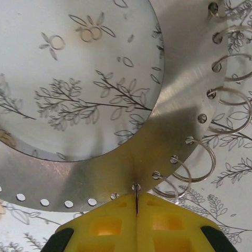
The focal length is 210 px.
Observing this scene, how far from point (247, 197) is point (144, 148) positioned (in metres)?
0.07

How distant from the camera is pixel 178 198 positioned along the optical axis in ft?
0.36

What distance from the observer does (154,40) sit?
0.283 feet

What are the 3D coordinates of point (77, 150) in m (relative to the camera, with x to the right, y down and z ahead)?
(-0.024, 0.012, 0.102)

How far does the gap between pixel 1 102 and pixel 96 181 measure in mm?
57

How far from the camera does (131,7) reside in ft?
0.27

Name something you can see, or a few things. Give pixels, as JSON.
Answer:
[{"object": "keyring", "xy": [189, 178]}]

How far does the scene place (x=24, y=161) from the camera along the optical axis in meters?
0.10

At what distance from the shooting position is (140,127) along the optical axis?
97 millimetres

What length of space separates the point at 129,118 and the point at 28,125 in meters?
0.05

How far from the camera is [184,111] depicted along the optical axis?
0.304ft

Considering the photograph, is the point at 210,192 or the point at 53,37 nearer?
the point at 53,37

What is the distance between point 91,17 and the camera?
0.274 feet

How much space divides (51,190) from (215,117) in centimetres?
8.9

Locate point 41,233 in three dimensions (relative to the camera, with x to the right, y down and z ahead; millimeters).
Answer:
(-48, 61, 117)

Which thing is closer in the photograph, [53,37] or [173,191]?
[53,37]

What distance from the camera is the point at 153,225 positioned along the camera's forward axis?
6.9 centimetres
